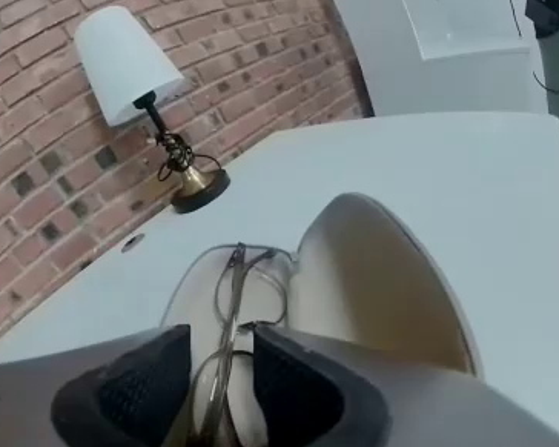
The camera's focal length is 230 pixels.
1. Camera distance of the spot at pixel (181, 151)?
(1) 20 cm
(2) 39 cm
(2) 39 cm
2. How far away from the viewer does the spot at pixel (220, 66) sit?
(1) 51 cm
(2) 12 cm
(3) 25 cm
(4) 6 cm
(1) 51 cm
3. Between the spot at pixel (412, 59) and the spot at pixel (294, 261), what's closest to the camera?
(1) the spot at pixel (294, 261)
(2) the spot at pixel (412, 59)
(1) the spot at pixel (294, 261)
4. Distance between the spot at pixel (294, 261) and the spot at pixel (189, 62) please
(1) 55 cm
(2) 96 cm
(1) 55 cm
